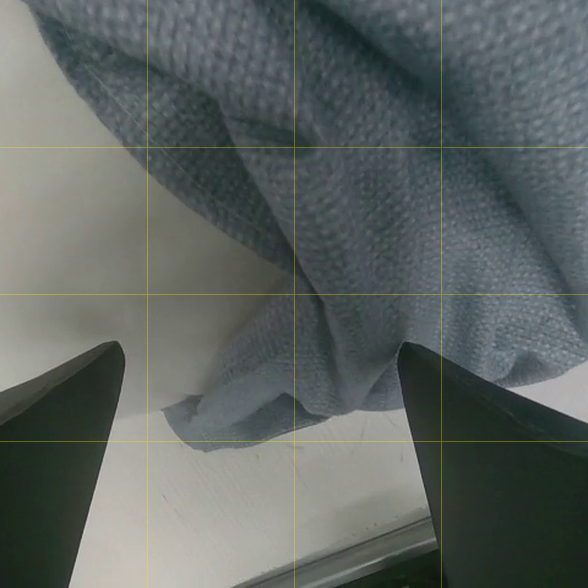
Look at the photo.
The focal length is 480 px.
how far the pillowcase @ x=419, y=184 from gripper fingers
about 0.070 m

